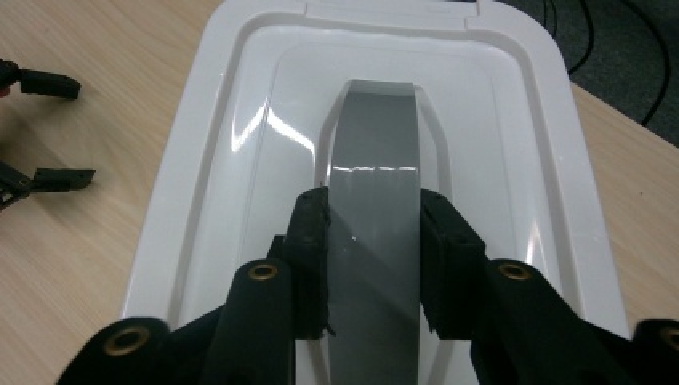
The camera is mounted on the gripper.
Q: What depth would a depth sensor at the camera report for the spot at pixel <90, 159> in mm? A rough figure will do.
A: 313
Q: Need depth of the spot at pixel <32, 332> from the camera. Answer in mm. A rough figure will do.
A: 272
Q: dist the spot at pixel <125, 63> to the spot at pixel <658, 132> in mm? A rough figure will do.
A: 1389
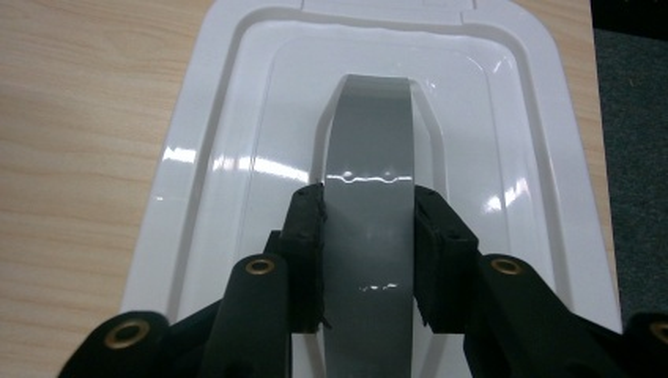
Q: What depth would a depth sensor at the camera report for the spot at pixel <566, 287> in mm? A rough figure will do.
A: 135
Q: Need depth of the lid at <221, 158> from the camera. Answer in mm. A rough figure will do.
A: 150
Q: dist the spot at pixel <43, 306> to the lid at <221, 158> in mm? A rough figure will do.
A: 86
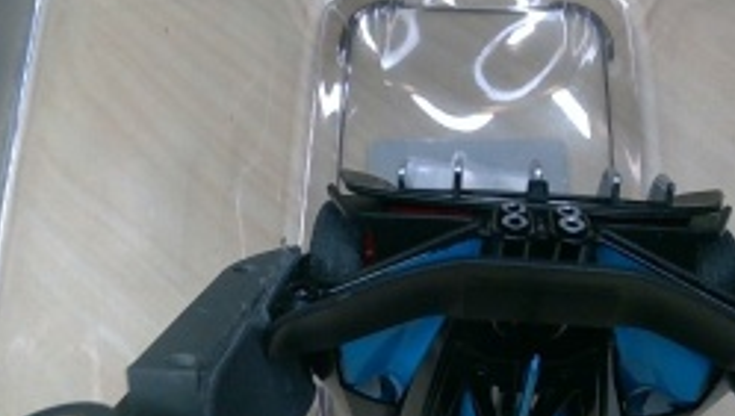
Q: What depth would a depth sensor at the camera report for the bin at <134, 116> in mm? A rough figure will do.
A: 256
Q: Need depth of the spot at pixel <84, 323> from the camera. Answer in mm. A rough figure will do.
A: 235
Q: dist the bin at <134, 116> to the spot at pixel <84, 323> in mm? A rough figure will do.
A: 78
